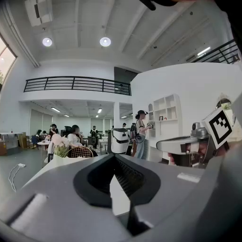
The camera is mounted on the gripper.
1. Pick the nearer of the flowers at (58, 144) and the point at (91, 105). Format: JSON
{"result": "flowers at (58, 144)"}
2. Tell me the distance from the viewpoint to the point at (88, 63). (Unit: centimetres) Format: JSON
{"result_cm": 319.8}
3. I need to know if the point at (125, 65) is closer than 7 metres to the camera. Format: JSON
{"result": true}
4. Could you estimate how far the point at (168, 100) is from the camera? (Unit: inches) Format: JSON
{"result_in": 73.7}
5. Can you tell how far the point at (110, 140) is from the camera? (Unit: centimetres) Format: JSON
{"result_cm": 256.0}
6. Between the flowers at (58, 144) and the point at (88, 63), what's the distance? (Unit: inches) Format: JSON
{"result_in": 188.6}
